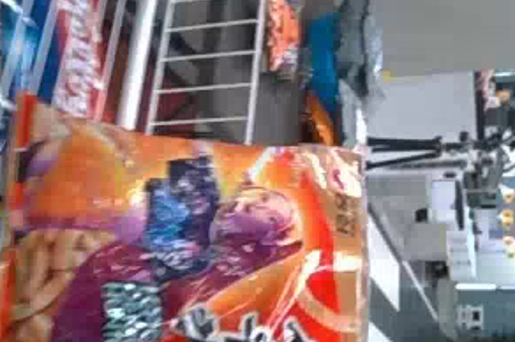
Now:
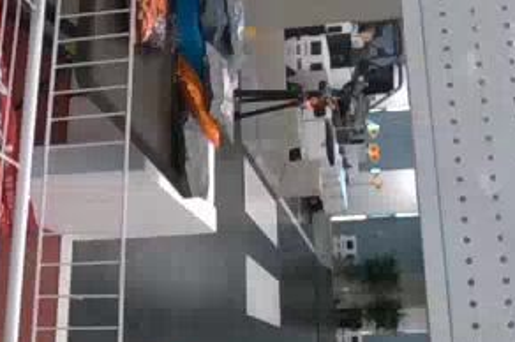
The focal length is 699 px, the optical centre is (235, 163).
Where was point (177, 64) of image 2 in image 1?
[306, 101]
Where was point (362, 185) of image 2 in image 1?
[492, 253]
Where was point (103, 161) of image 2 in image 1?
hidden
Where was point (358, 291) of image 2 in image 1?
out of view
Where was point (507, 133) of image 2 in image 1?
out of view
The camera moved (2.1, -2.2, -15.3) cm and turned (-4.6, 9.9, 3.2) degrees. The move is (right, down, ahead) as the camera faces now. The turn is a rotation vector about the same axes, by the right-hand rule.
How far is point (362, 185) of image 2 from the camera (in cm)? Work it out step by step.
In image 1: (492, 253)
Lens distortion: small
Without the rotation = (492, 253) rotated by (4.6, -9.9, -3.2) degrees = (364, 183)
Parallax in x = 364 - 362 = 2 px, too small to triangulate
Estimated depth: about 830.4 cm
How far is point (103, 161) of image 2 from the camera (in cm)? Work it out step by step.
In image 1: hidden, so can't triangulate
Estimated depth: about 206.6 cm
